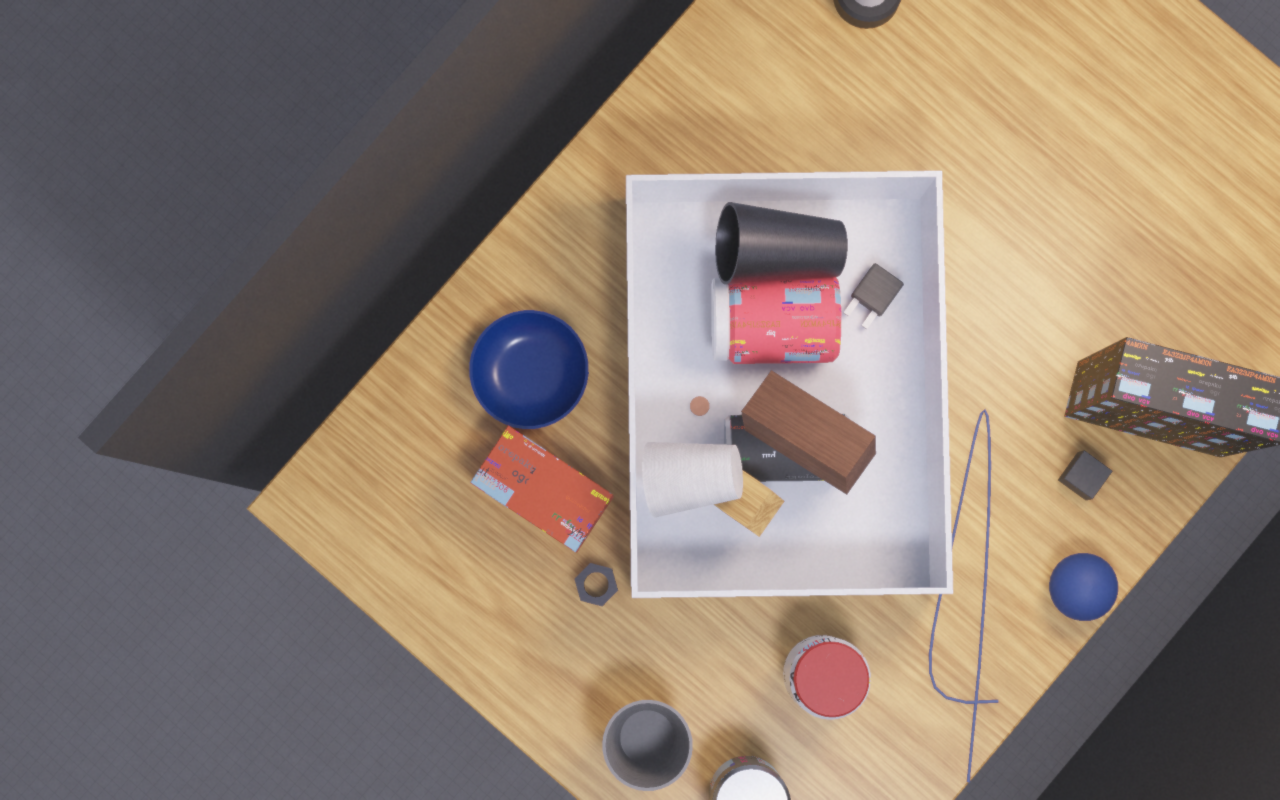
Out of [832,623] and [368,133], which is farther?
[832,623]

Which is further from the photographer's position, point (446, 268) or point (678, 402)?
point (446, 268)

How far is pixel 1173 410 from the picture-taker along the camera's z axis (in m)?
1.870

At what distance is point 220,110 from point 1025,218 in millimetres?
1355

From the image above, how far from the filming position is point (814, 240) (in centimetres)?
197.8

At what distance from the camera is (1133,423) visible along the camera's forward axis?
1.998 metres

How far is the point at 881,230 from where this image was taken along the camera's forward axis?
2097 millimetres

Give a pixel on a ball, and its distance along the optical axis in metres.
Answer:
[1083, 587], 2.003 metres

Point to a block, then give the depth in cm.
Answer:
[809,432], 195.2 cm

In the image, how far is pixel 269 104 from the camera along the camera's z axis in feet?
9.829

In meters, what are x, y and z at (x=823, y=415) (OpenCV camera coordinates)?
(0.172, 0.015, 1.957)

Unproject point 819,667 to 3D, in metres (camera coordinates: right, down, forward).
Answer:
(0.168, 0.250, 1.946)

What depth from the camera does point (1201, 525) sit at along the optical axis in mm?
2941

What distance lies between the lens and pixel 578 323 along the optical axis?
2093mm

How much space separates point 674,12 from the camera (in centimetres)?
244.4

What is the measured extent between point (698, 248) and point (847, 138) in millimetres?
188

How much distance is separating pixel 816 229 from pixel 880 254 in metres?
0.135

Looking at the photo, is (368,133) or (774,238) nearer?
(368,133)

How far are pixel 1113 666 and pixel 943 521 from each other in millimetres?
1061
